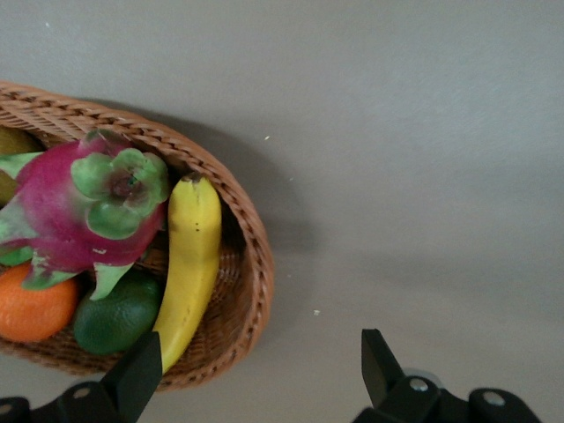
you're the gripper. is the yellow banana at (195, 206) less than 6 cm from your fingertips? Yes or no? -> No.
